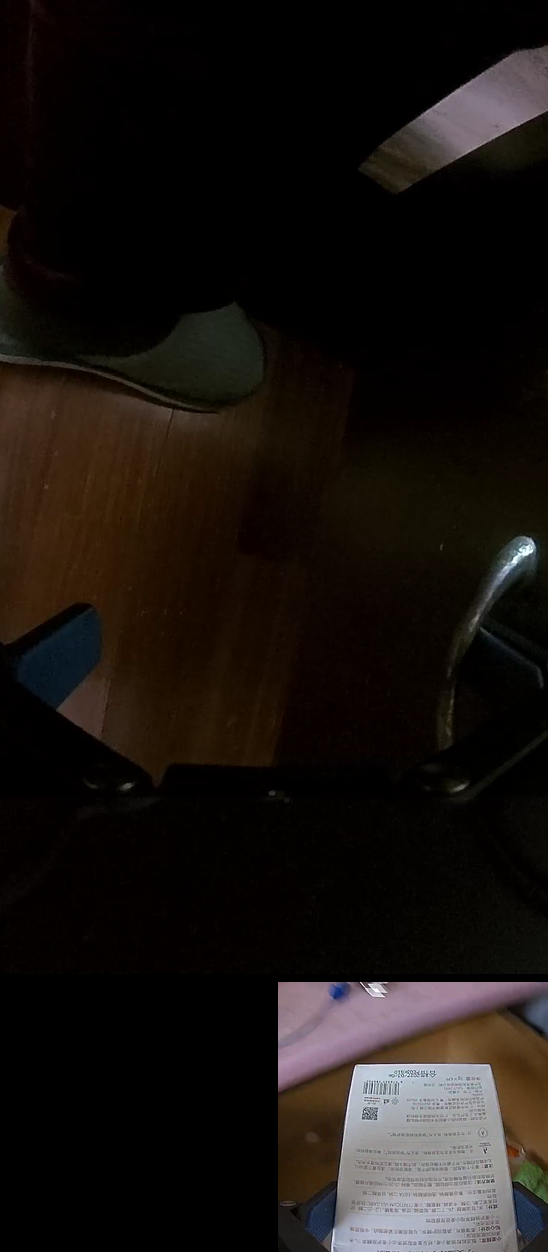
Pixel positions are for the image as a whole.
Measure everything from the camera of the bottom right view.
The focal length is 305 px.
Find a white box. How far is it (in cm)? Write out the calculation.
Pixel: (423, 1167)
Edges: (338, 1172), (509, 1171)
Size in the image = √((509 − 338)² + (1172 − 1171)²) = 171 px
Physical size ≈ 7.3 cm
Distance from the camera = focal length × physical size ÷ size in the image = 305 × 7.3 ÷ 171 = 13.0 cm
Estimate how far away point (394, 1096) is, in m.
0.143
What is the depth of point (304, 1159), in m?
0.355
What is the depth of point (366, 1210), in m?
0.118
